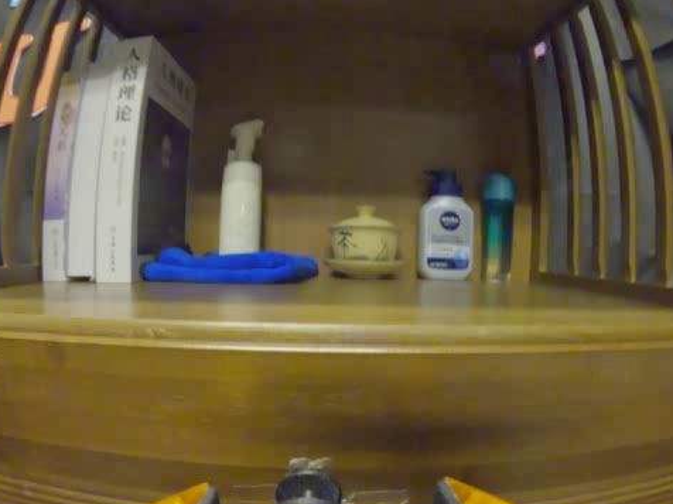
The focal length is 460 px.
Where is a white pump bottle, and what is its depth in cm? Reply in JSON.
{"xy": [241, 192], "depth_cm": 47.4}
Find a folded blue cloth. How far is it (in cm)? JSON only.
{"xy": [231, 266], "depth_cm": 38.5}
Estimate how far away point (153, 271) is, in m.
0.382
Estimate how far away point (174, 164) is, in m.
0.457
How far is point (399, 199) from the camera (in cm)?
52.6
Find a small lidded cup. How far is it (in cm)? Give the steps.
Pixel: (365, 237)
Opposite edges: (328, 240), (400, 242)
Size in the image = √((400 - 328)² + (242 - 240)²) = 72 px
True size ≈ 7.5 cm
Depth = focal length · true size / size in the image = 460 · 7.5 / 72 = 47.9 cm
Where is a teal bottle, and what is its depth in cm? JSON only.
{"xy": [499, 223], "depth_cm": 51.8}
